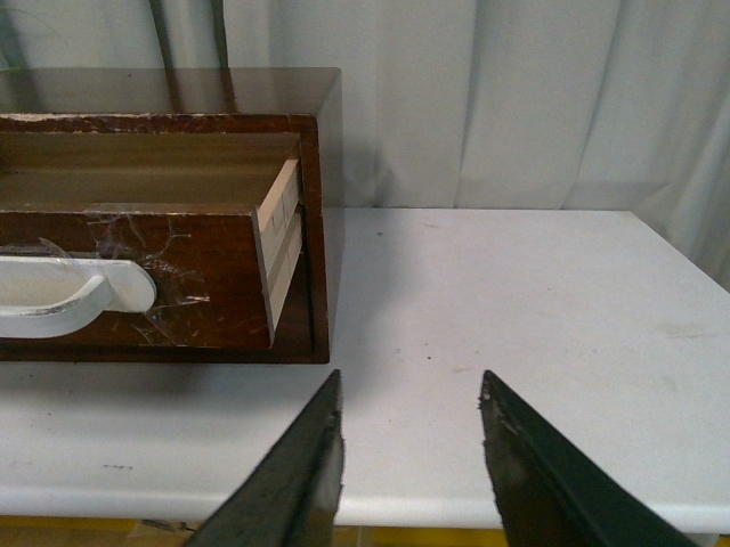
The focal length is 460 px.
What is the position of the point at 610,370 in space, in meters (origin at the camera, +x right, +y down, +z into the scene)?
(0.211, 0.079, 0.388)

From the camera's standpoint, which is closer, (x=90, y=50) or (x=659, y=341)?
(x=659, y=341)

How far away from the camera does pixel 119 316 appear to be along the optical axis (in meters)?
0.227

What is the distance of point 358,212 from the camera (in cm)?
66.4

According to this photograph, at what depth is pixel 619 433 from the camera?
33.3 centimetres

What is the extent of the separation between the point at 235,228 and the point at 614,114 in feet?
1.853

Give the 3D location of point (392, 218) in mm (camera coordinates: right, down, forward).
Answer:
(39, -87, 649)

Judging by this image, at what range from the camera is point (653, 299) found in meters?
0.482

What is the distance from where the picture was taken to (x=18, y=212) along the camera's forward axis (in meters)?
0.198

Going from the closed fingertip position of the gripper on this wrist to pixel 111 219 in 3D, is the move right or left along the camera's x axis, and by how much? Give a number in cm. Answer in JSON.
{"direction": "left", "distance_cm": 11.9}

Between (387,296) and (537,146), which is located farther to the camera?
(537,146)

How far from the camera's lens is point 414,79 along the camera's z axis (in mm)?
556

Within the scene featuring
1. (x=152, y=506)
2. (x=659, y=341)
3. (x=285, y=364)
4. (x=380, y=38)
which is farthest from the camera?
(x=380, y=38)

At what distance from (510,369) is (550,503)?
0.336 meters

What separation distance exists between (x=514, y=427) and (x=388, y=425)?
0.270m

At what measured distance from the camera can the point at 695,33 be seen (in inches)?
20.56

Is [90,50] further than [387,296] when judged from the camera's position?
Yes

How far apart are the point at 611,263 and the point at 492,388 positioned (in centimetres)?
52.6

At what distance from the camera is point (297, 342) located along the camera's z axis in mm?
375

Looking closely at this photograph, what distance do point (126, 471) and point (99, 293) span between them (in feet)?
0.534

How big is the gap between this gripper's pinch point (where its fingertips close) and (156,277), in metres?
0.155

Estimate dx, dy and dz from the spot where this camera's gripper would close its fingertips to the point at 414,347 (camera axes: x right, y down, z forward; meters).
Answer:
(0.037, 0.039, 0.313)

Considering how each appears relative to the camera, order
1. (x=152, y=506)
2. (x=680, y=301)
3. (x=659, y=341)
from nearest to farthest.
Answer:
(x=152, y=506)
(x=659, y=341)
(x=680, y=301)

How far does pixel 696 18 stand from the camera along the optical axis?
0.515 meters

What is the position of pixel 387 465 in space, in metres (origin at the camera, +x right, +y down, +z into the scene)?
(0.015, 0.126, 0.307)

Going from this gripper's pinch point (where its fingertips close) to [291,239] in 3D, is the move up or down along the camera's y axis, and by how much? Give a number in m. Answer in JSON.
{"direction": "up", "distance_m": 0.047}

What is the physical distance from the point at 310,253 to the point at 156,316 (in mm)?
129
